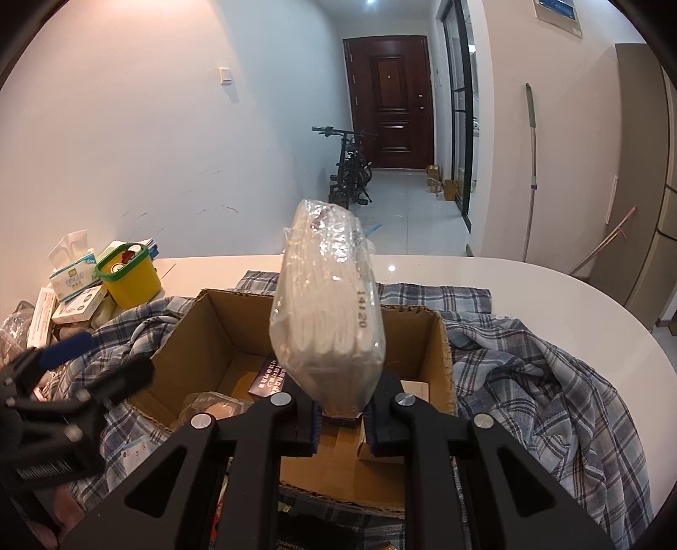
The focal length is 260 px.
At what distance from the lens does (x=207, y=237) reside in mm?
983

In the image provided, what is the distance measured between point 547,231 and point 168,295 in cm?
169.0

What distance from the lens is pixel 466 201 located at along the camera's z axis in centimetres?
217.8

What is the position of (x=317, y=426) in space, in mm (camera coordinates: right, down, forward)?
(-6, 43, 70)

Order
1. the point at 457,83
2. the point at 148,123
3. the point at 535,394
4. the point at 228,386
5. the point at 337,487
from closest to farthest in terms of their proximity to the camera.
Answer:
the point at 337,487
the point at 535,394
the point at 228,386
the point at 148,123
the point at 457,83

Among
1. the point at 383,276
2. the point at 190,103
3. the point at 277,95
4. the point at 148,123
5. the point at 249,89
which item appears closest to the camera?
the point at 383,276

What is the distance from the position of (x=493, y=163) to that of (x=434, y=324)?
129.6cm

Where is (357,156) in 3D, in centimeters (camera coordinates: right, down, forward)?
(17.8, -113.0, 212.7)

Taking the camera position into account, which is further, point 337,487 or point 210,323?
point 210,323

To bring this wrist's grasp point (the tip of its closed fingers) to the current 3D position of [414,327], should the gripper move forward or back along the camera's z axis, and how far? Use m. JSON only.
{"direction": "forward", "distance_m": 0.052}

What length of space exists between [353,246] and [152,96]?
102.1 centimetres

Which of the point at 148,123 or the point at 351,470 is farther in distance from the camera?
the point at 148,123

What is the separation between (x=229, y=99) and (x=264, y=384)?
4.257 ft

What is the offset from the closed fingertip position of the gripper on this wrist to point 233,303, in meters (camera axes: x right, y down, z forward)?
(-0.094, -0.018, 0.090)

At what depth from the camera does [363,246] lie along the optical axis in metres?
0.070

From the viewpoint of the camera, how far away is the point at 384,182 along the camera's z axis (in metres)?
3.162

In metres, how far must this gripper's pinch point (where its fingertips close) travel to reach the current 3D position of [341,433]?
0.107

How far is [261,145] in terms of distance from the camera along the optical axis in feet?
4.230

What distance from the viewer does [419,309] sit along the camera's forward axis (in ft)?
0.573

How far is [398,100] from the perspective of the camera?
2.988m

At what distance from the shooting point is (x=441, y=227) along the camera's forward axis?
206.0 centimetres

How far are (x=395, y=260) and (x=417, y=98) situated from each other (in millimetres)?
3735

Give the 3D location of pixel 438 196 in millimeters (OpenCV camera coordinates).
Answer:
(1133, -963, 2649)

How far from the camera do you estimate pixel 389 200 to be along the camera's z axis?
8.603 ft

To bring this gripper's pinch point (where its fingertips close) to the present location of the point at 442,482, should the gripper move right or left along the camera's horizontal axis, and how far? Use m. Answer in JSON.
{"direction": "right", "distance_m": 0.022}

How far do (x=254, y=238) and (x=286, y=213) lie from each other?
427 millimetres

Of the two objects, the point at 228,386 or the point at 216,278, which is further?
the point at 216,278
